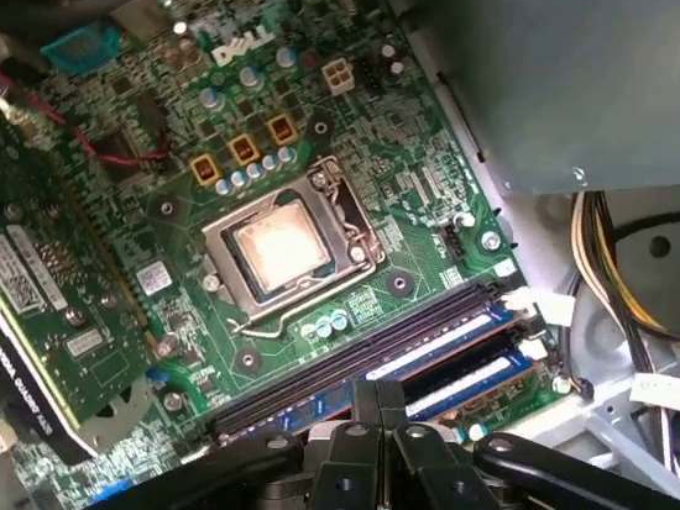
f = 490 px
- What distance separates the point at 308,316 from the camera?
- 21.5 cm.
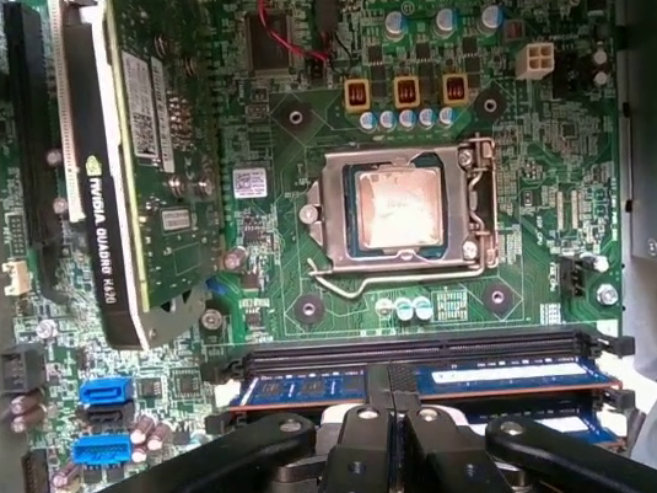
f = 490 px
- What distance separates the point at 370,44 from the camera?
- 18.2 cm.
